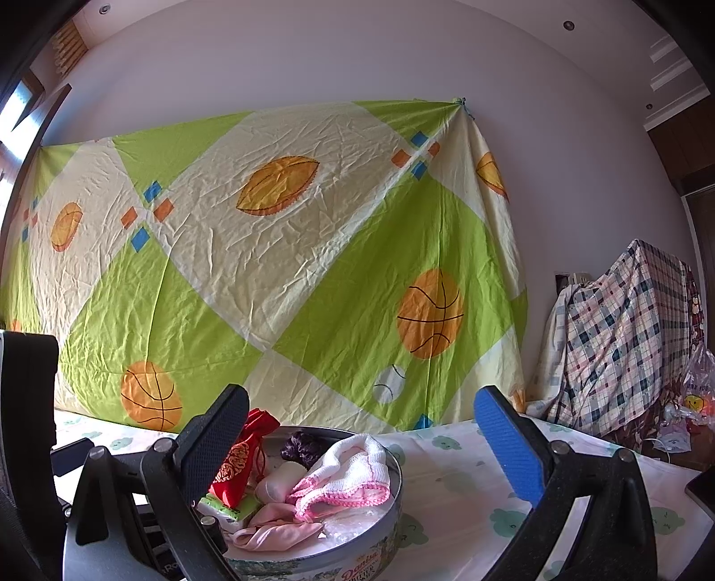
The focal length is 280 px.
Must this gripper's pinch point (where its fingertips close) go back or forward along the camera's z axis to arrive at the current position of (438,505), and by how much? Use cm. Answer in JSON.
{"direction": "forward", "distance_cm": 10.9}

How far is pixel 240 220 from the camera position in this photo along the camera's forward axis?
0.427 m

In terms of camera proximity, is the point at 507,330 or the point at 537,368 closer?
the point at 507,330

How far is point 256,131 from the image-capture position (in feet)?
1.449

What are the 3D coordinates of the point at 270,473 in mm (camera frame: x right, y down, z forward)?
(-99, 182, 249)

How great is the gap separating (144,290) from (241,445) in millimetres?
353

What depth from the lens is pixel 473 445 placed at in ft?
1.242

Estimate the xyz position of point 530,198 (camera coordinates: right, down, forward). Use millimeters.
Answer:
(441, -286, 575)

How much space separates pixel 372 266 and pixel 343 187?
0.157 metres

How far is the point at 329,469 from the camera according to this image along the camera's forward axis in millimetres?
232

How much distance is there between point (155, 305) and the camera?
384 mm

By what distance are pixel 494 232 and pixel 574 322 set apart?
0.285 metres

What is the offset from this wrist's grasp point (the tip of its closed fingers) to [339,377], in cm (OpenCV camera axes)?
(-3.8, 8.6, 34.4)

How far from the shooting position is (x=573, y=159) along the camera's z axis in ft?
2.063

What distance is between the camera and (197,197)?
0.412 meters

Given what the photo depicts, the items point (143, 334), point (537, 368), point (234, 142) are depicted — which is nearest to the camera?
point (143, 334)

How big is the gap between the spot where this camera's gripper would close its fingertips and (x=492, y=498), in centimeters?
25.5

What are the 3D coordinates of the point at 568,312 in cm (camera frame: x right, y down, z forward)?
(48.3, 1.1, 50.5)

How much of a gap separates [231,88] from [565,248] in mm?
961

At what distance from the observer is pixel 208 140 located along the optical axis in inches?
16.54

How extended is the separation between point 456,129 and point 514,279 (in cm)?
38.5

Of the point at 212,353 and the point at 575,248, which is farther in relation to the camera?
the point at 575,248

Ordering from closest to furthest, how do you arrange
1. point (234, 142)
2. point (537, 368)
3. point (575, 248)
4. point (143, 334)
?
point (143, 334)
point (234, 142)
point (537, 368)
point (575, 248)

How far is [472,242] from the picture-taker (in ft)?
1.673

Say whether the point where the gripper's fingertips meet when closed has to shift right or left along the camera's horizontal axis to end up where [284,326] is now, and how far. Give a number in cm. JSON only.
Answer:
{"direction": "left", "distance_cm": 12.6}

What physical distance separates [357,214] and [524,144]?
579mm

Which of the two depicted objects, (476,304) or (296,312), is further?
(476,304)
